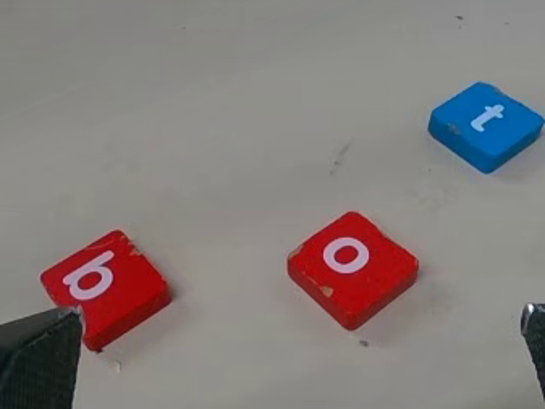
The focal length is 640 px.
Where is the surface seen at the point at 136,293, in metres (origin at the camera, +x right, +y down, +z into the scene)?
(-0.041, 0.027, 0.188)

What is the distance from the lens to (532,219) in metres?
0.218

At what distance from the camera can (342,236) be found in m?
0.199

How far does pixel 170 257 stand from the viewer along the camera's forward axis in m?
0.214

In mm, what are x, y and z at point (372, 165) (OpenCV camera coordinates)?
(36, -14, 237)

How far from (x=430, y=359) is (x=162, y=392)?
7.9cm

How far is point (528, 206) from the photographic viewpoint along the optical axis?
0.727ft

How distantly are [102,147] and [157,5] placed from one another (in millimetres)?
100

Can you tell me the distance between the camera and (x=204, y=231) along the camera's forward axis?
22.1 cm

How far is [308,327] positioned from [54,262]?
0.296 feet

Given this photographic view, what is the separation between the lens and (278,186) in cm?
23.2

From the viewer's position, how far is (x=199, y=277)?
0.209 meters

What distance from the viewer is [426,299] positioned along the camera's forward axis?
0.654 ft

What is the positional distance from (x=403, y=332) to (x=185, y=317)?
0.222 ft

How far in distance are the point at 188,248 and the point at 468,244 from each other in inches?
3.65

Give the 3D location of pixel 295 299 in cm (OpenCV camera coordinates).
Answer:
(0.7, 3.0, 20.2)

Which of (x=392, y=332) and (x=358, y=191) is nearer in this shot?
(x=392, y=332)

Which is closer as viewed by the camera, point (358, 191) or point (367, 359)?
point (367, 359)

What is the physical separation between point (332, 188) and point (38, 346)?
162 mm

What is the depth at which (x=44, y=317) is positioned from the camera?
0.091 meters
